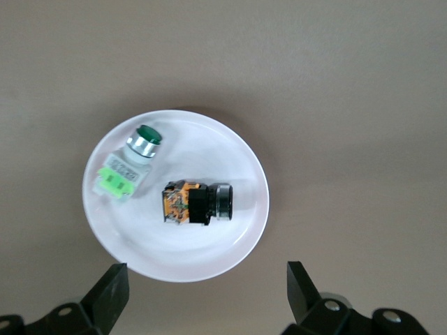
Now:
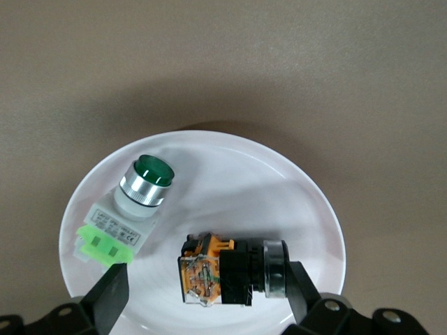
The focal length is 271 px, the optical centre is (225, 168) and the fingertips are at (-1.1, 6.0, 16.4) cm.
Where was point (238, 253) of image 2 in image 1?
[200, 190]
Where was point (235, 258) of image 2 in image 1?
[198, 193]
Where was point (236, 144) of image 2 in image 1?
[205, 121]
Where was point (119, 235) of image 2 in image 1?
[125, 174]
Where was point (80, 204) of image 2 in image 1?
[99, 155]
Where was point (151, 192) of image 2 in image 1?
[147, 147]
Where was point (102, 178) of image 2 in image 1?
[115, 139]
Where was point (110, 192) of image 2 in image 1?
[119, 148]
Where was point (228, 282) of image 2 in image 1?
[193, 207]
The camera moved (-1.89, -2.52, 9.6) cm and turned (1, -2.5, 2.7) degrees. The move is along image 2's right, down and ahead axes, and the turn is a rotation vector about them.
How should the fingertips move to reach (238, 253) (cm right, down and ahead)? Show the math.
In image 1: (200, 190)
Lens distortion: small
Without the rotation = (200, 190) rotated by (-1, 2.5, -2.7) degrees = (213, 196)
Parallax in y = 196 - 253 = -57 px
Pixels from centre = 196 - 168 = 28 px
Depth = (focal length × move down - pixels from centre × move ahead) / parallax = (271 × (-2.52) - 28 × 9.6) / (-57) = (-682.92 - 268.8) / (-57) = -951.72 / (-57) = 16.7 cm
Right of the camera = (x - centre x) × depth / focal length = (238 - 225) × 16.7 / 271 = 0.8 cm
Down from the camera = (y - centre y) × depth / focal length = (253 - 168) × 16.7 / 271 = 5.2 cm
From the fingertips = (right, down, depth) - fingertips = (0.8, 5.2, 16.7) - (-1.1, 6.0, 16.4) = (1.9, -0.8, 0.3) cm
Between the fingers? yes
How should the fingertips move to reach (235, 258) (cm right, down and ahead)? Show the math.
In image 1: (198, 193)
Lens distortion: small
Without the rotation = (198, 193) rotated by (-1, 2.5, -2.7) degrees = (211, 199)
Parallax in y = 199 - 258 = -59 px
Pixels from centre = 199 - 168 = 31 px
Depth = (focal length × move down - pixels from centre × move ahead) / parallax = (271 × (-2.52) - 31 × 9.6) / (-59) = (-682.92 - 297.6) / (-59) = -980.52 / (-59) = 16.6 cm
Right of the camera = (x - centre x) × depth / focal length = (235 - 225) × 16.6 / 271 = 0.6 cm
Down from the camera = (y - centre y) × depth / focal length = (258 - 168) × 16.6 / 271 = 5.5 cm
From the fingertips = (right, down, depth) - fingertips = (0.6, 5.5, 16.6) - (-1.1, 6.0, 16.4) = (1.7, -0.5, 0.2) cm
Between the fingers? yes
